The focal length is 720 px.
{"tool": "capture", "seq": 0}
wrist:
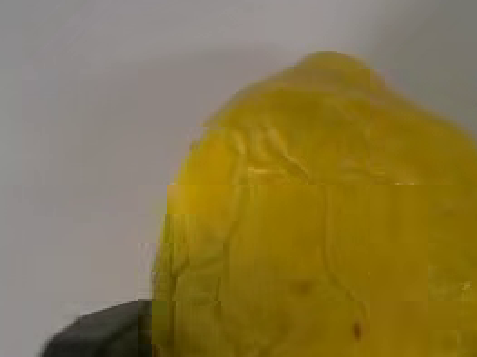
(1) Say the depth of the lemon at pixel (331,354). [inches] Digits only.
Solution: 3
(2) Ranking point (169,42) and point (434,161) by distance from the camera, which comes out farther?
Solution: point (169,42)
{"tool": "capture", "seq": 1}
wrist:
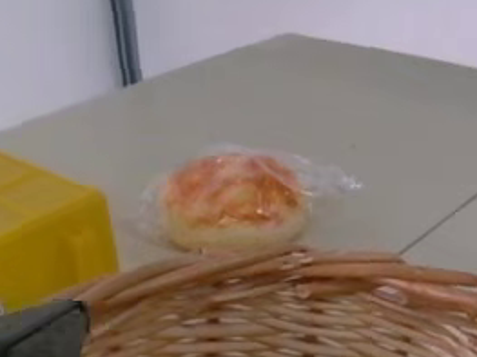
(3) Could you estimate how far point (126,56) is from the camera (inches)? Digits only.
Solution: 38
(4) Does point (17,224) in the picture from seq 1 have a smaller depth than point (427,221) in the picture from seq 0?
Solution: no
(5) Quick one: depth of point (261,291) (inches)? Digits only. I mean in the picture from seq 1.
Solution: 9
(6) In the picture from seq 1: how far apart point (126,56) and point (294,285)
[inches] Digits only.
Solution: 31
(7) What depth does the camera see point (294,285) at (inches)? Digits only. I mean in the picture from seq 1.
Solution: 9
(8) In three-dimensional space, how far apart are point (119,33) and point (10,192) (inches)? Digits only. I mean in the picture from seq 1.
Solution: 25
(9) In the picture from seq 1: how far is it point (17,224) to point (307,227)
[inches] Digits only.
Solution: 8
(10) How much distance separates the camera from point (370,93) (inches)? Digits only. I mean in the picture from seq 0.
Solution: 3
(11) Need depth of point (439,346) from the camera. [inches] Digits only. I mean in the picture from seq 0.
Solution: 3
